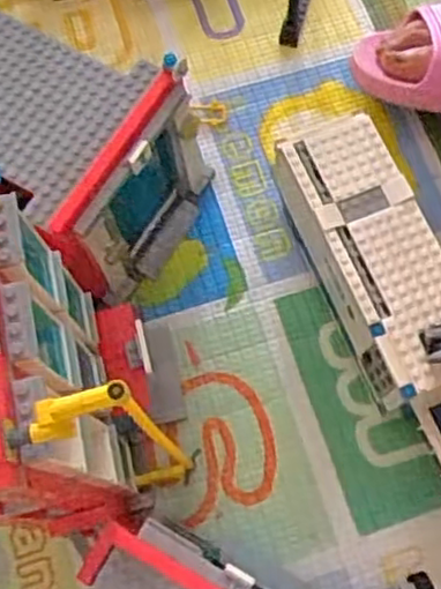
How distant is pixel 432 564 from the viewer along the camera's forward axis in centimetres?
49.1

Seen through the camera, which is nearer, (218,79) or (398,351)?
(398,351)

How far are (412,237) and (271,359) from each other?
131 mm

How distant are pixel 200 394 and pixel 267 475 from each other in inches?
2.68

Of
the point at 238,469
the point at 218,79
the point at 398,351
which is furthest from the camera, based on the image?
the point at 218,79

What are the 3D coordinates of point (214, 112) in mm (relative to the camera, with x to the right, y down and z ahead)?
(-5, -143, 595)

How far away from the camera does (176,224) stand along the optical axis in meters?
0.563

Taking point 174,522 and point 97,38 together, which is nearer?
point 174,522

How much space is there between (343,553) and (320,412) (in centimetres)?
8.7

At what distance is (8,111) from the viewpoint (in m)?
0.471

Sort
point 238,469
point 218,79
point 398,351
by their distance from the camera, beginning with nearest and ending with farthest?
point 398,351 → point 238,469 → point 218,79

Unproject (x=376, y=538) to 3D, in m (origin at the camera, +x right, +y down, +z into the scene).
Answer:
(0.099, 0.152, 0.498)

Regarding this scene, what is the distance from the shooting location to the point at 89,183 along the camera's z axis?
17.62 inches

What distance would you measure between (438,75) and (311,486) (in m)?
0.297

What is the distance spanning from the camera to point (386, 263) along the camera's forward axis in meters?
0.471

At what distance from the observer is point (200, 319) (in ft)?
1.788

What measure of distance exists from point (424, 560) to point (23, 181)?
33.8cm

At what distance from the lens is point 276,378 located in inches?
20.90

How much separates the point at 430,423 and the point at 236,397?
0.128 metres

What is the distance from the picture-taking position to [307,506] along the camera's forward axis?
0.505m

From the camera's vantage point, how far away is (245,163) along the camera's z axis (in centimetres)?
58.1

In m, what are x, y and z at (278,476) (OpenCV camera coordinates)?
(0.038, 0.116, 0.511)

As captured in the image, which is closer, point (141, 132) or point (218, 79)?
point (141, 132)
